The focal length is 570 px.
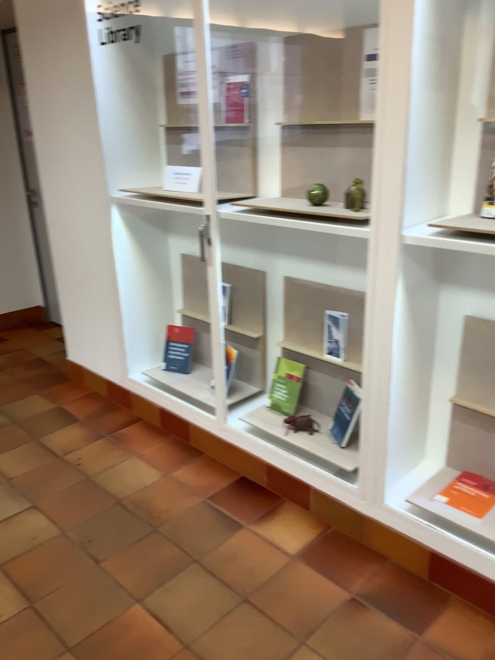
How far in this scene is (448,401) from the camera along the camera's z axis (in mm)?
2095

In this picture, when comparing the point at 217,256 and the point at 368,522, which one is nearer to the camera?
the point at 368,522

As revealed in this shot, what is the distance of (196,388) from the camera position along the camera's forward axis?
9.47ft

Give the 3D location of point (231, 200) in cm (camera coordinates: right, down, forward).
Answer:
(-7, -54, 237)

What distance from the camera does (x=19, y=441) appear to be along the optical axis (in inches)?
112

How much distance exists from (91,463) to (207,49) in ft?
6.24

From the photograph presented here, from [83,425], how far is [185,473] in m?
0.72

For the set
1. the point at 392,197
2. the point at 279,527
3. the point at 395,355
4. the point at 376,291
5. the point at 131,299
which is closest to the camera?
the point at 392,197

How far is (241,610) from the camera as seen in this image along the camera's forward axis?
1.83 metres

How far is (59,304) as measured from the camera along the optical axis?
129 inches

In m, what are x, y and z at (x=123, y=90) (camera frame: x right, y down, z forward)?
(-0.60, -1.17, 2.77)

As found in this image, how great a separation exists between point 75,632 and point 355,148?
6.20ft

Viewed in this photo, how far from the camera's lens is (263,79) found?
2329mm

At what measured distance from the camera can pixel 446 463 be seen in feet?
7.04

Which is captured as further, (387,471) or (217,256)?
(217,256)

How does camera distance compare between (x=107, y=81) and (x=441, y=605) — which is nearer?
(x=441, y=605)

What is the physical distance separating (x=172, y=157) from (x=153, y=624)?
202cm

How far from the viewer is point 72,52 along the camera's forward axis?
2637 millimetres

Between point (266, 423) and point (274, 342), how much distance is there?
1.24 ft

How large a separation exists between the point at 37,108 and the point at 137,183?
65 cm

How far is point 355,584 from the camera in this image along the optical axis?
192 cm

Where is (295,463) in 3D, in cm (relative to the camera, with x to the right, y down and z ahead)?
(20, 55, 235)

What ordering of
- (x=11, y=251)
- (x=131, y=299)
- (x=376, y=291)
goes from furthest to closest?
(x=11, y=251)
(x=131, y=299)
(x=376, y=291)
